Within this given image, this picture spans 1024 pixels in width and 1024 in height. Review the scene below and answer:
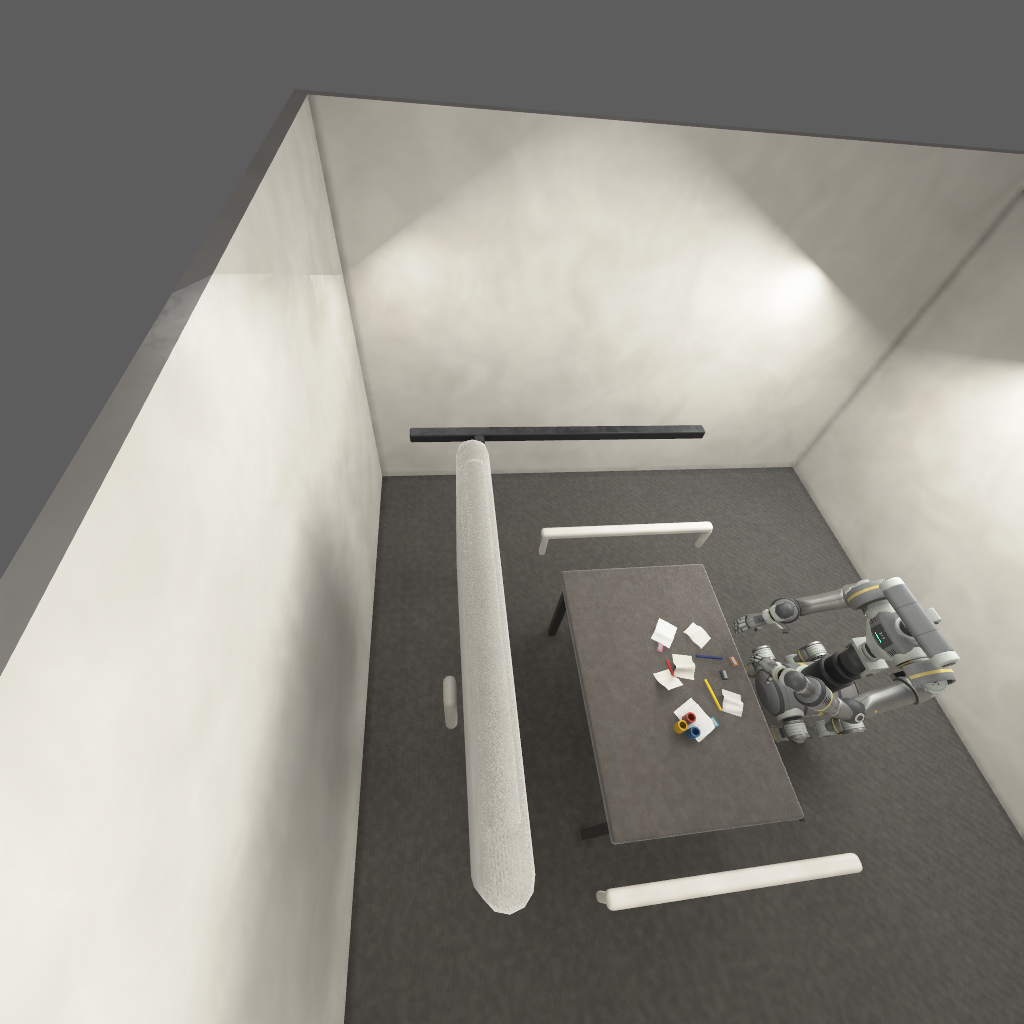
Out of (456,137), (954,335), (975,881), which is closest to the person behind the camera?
(456,137)

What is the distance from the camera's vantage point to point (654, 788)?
2.01 metres

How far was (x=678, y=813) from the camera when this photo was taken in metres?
1.96

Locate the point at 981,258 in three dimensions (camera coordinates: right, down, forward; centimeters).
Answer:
(278.2, -150.2, 279.3)

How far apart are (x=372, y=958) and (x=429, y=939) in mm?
259

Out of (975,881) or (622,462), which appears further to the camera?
(622,462)

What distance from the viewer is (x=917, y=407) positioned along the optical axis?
320.0 centimetres

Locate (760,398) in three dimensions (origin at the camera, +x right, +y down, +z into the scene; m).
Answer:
(1.912, -0.873, 3.627)

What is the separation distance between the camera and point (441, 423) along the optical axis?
11.401ft

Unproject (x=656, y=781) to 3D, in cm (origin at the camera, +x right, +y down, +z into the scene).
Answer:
(62.1, 115.8, 202.5)

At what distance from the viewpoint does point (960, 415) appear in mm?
2936

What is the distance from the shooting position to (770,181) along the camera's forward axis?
241.0cm

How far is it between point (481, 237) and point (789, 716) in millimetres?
2977

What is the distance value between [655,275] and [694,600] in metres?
1.88

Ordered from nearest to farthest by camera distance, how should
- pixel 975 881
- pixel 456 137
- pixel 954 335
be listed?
pixel 456 137
pixel 975 881
pixel 954 335

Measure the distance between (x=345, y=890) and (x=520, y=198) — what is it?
3.38 metres

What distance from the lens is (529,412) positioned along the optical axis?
137.13 inches

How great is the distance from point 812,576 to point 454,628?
277.1 cm

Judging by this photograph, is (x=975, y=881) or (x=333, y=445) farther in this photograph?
(x=975, y=881)

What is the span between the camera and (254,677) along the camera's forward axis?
1.23 meters

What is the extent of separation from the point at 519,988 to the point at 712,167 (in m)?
3.99

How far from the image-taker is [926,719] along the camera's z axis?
3055mm

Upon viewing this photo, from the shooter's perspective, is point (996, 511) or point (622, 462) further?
point (622, 462)
